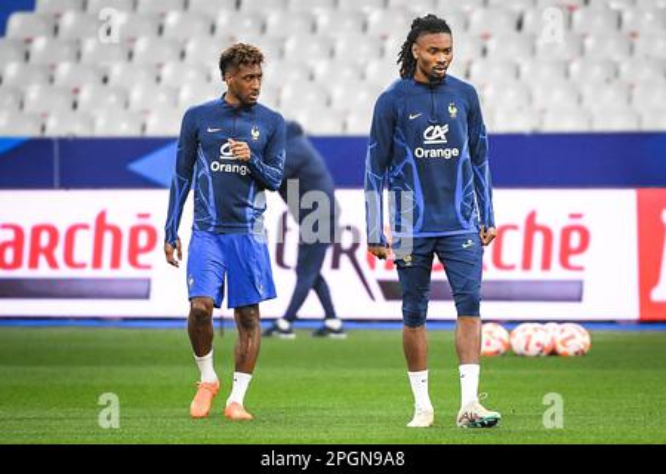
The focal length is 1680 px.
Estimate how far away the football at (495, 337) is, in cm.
1664.1
